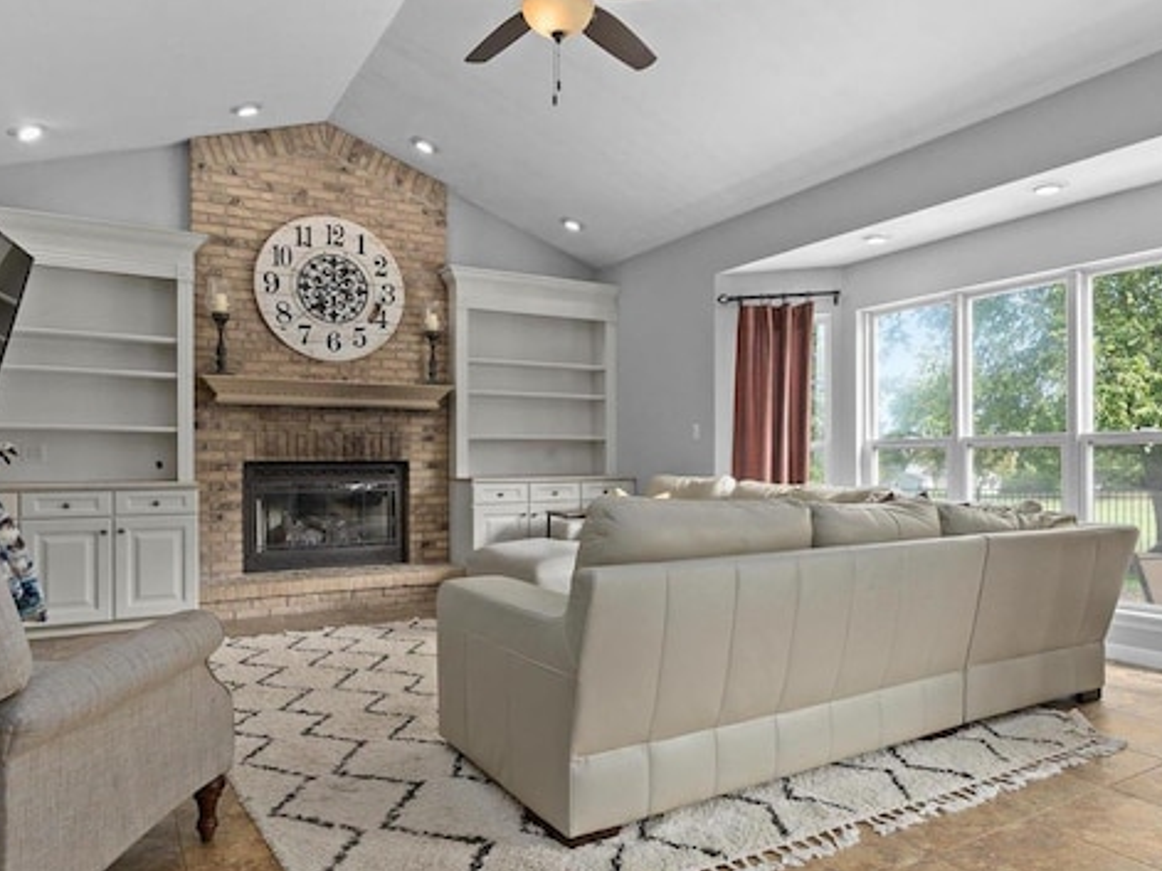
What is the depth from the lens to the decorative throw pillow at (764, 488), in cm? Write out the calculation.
Edge pixels: (733, 488), (790, 491)
True size across the line of sight ≈ 35.0 cm
Apparent size = √((790 − 733)² + (491 − 488)²) = 57 px
Focal length ≈ 830 px
Depth = focal length × true size ÷ apparent size = 830 × 35.0 ÷ 57 = 509.6 cm
